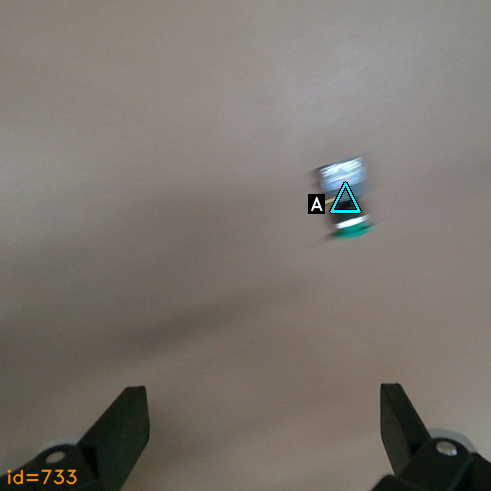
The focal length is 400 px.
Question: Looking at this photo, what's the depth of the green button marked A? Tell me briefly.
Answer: That's 0.405 m.

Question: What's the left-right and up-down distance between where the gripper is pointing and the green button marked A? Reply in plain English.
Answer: Needs 0.069 m to the right and 0.081 m up to point at the green button marked A.

